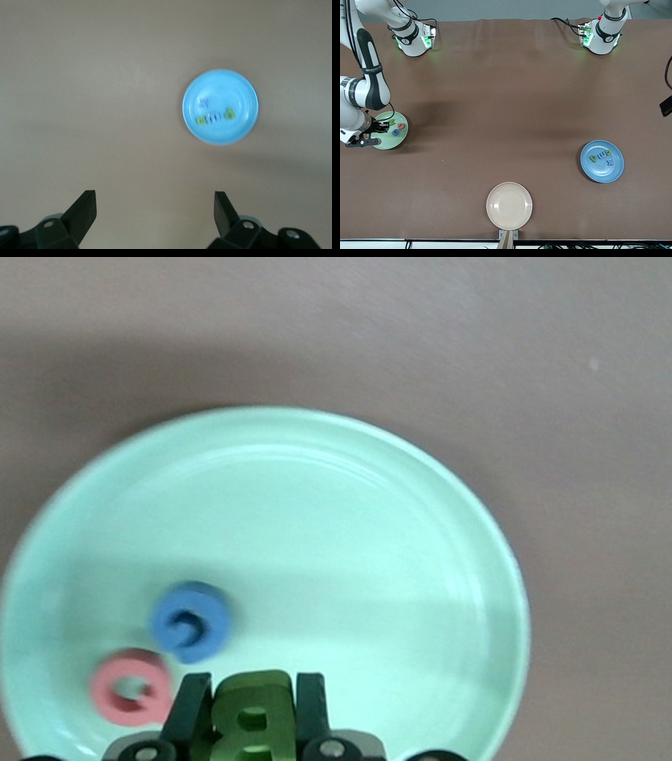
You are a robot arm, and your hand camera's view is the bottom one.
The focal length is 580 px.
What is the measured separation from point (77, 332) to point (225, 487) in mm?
76

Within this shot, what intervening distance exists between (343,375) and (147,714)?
15.6cm

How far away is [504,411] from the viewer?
224 millimetres

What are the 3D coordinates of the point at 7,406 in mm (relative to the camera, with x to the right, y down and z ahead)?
(-119, -37, 199)

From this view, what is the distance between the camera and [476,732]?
0.241m

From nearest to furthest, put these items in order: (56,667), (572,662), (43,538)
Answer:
1. (43,538)
2. (56,667)
3. (572,662)

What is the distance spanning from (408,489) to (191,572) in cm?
8.9

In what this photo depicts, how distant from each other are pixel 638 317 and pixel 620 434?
0.044 meters

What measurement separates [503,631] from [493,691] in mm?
26

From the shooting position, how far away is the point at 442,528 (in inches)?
8.84

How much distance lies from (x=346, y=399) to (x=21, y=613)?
14.2 cm

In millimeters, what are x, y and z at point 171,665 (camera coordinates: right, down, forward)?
(-68, 64, 235)

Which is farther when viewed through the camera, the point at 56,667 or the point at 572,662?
the point at 572,662

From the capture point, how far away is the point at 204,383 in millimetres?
207

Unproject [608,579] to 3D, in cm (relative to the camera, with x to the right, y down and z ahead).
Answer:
(11.3, 2.9, 25.0)

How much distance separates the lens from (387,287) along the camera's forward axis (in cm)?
20.5

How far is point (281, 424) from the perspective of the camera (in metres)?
0.198

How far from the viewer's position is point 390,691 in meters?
0.248

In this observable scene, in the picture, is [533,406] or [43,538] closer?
[43,538]

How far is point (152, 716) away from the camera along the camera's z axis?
23.3cm

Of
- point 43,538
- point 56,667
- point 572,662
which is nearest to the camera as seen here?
point 43,538

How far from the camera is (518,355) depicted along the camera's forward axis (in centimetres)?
21.8

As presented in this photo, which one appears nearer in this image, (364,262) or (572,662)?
(364,262)
